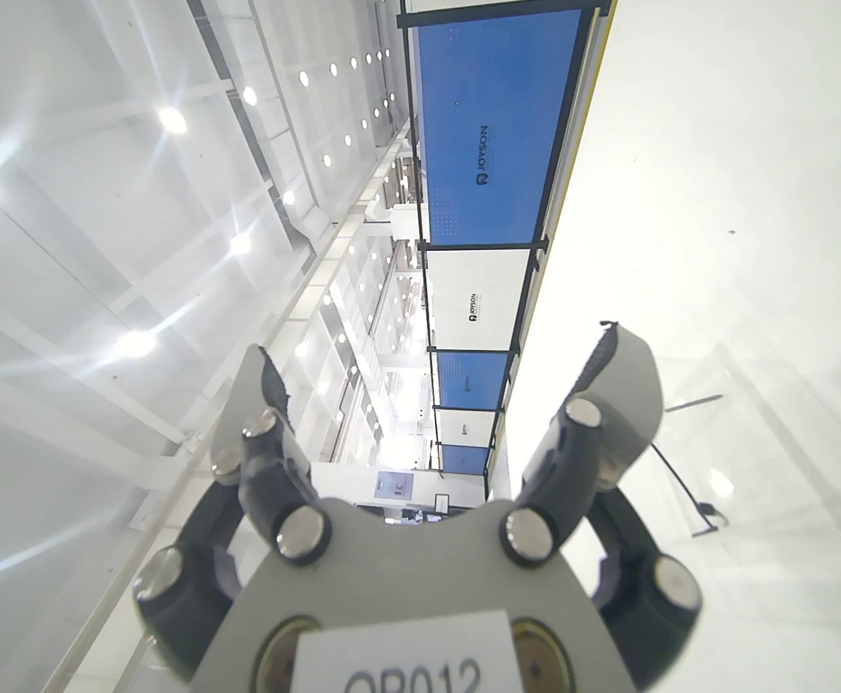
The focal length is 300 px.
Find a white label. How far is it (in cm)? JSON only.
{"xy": [465, 653], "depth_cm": 4.3}
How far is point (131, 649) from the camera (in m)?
1.96
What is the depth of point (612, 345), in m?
0.09
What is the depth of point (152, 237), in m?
2.45
